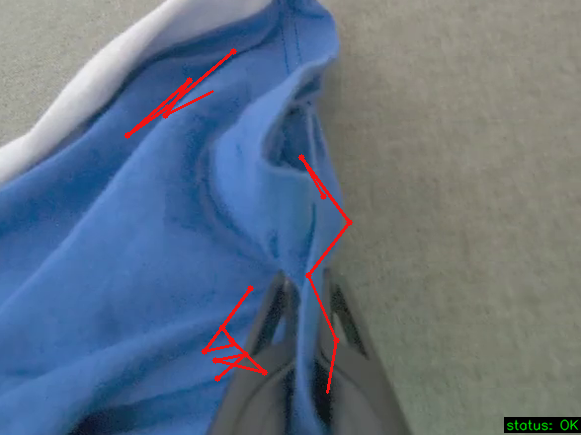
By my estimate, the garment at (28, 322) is 13.1 cm from the camera.
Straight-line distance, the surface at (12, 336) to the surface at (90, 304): 2.4 cm.
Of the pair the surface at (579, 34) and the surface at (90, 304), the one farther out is the surface at (579, 34).
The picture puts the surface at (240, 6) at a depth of 15.2 cm.
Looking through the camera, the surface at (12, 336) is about 13.2 cm away.
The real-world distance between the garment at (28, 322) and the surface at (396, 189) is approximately 10.9 cm.
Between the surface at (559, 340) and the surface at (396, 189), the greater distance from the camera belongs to the surface at (396, 189).
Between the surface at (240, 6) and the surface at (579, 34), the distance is 11.0 cm.
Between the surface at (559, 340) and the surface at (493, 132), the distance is 6.4 cm.
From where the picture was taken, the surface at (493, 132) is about 14.8 cm away.
